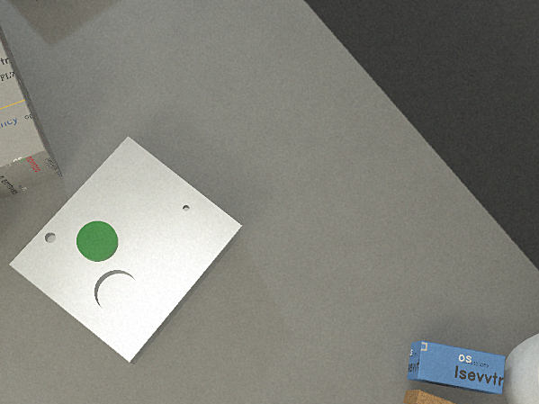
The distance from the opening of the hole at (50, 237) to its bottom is 0.9 cm.
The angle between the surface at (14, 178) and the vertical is 0°.
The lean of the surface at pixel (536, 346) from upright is 1°.
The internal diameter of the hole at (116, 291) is 3.3 cm.
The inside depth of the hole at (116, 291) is 1.8 cm.
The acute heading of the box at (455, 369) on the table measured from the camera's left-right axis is 10°.
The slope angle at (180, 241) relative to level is 0°.
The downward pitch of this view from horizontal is 74°.
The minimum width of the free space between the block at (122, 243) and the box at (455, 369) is 17.0 cm.
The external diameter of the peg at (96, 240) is 3.0 cm.
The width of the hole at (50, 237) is 0.8 cm.
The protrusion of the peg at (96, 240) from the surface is 0.8 cm.
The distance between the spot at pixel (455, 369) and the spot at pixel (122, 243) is 28.1 cm.
